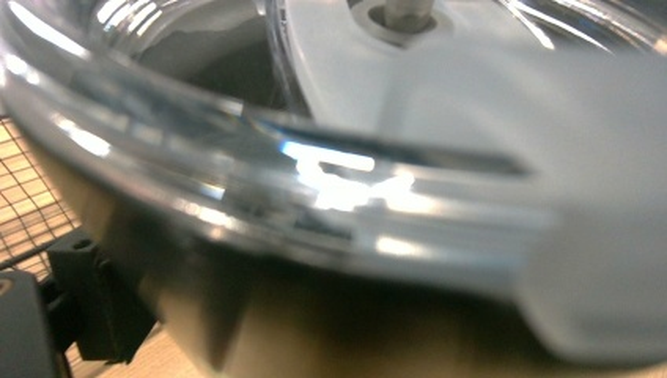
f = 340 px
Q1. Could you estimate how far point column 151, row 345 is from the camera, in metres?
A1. approx. 0.207 metres

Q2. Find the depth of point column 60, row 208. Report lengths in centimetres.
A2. approx. 28.0 centimetres

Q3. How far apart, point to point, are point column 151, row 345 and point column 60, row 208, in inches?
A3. approx. 6.2 inches

